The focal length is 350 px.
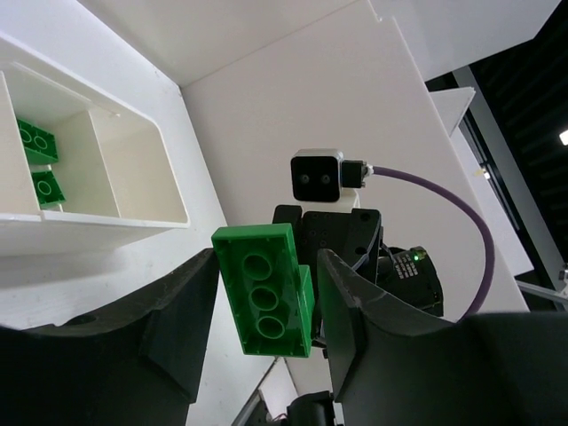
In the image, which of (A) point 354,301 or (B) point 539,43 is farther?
(B) point 539,43

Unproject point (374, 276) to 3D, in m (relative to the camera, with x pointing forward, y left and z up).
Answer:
(0.252, -0.065, -0.042)

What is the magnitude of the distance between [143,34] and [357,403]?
798 millimetres

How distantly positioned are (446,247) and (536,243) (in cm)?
314.8

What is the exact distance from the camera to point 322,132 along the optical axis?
82.4 cm

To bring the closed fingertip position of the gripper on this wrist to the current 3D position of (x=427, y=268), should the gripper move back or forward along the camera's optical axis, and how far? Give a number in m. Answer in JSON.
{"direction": "forward", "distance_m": 0.156}

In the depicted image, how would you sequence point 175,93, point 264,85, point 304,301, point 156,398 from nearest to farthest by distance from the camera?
1. point 156,398
2. point 304,301
3. point 175,93
4. point 264,85

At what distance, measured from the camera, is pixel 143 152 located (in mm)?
419

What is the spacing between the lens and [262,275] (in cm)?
14.1

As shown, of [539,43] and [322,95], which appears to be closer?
[322,95]

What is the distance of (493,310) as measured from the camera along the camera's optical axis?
2.448ft

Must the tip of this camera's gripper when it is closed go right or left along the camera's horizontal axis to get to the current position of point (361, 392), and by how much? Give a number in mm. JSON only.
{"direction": "right", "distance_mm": 22}

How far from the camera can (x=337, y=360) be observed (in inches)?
3.93

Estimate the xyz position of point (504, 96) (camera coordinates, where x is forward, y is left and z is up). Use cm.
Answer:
(313.6, -199.7, 111.1)

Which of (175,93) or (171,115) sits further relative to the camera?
(175,93)

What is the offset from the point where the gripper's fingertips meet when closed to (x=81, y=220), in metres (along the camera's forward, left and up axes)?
(0.096, 0.140, 0.014)

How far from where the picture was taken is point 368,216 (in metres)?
0.257

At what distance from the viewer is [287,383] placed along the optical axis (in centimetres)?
76.8

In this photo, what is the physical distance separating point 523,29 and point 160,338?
161.3 centimetres

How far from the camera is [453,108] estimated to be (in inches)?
55.80

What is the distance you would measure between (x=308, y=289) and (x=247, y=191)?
2.299 ft

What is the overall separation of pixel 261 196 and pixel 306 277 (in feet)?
2.254

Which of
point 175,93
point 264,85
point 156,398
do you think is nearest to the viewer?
point 156,398

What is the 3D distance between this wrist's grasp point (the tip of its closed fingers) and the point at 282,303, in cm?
2.2

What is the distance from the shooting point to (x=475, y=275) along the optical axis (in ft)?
2.446

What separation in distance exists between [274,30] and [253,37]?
0.175 feet

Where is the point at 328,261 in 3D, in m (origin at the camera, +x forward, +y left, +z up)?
(0.126, -0.016, -0.016)
